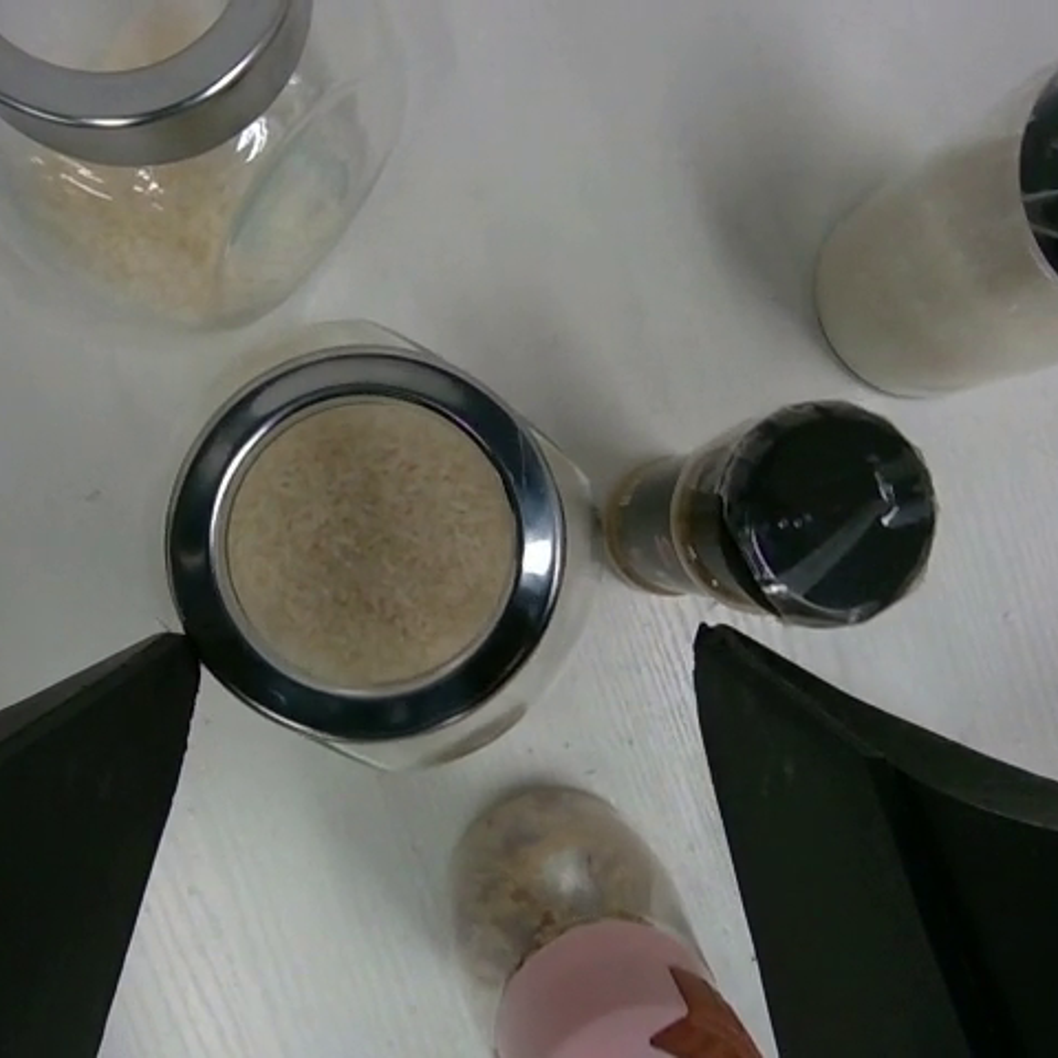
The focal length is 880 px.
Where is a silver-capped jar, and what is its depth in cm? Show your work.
Position in the image: (378, 534)
Opposite edges: (277, 722), (479, 386)
Size in pixels = √((479 - 277)² + (722 - 386)²) = 392 px
Actual size ≈ 6.6 cm
Distance = focal length · actual size / size in pixels = 880 · 6.6 / 392 = 14.8 cm
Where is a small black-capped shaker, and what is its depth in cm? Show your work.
Position in the image: (794, 519)
Opposite edges: (750, 610), (796, 405)
Size in pixels = √((796 - 750)² + (610 - 405)²) = 210 px
Actual size ≈ 3.8 cm
Distance = focal length · actual size / size in pixels = 880 · 3.8 / 210 = 15.9 cm
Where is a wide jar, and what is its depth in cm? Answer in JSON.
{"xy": [173, 155], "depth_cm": 15.9}
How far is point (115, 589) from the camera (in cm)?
24.4
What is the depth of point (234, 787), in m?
0.245
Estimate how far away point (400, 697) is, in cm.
14.6
